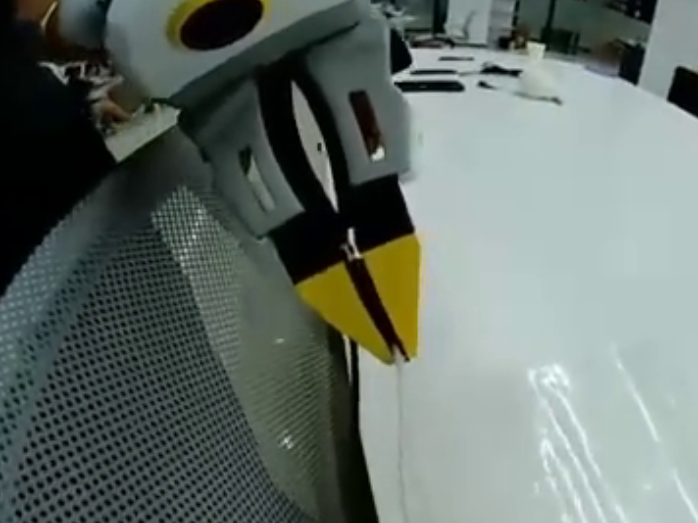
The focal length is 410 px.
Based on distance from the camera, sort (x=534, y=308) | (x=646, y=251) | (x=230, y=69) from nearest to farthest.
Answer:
1. (x=230, y=69)
2. (x=534, y=308)
3. (x=646, y=251)

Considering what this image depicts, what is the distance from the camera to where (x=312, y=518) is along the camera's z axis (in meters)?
0.183

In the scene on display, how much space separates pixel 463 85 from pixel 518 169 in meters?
0.447

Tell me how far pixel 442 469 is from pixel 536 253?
21.8cm

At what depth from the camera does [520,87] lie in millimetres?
817

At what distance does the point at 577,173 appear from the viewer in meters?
0.480

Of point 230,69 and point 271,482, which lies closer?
point 230,69

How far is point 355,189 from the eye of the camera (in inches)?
5.68

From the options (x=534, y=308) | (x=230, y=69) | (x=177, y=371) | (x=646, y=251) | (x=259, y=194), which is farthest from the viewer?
(x=646, y=251)

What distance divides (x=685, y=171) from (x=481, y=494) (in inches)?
26.97

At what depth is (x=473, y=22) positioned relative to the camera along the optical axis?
4806 millimetres

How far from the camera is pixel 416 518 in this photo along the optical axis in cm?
17.0

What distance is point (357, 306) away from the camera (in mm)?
150

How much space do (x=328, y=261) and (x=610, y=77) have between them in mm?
1730

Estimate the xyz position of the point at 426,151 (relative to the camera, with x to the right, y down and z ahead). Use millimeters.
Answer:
(93, -146, 525)

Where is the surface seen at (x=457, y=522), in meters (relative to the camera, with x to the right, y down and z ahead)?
(0.049, 0.124, 0.165)

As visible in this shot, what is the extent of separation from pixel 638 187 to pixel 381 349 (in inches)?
19.65

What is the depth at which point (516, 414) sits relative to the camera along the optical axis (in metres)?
0.211

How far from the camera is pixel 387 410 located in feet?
0.733

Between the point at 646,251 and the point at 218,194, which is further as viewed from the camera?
the point at 646,251

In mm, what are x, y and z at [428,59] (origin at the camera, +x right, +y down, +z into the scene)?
(204, -651, 1191)

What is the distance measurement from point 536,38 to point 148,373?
5951mm

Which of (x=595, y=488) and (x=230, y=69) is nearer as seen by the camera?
(x=230, y=69)
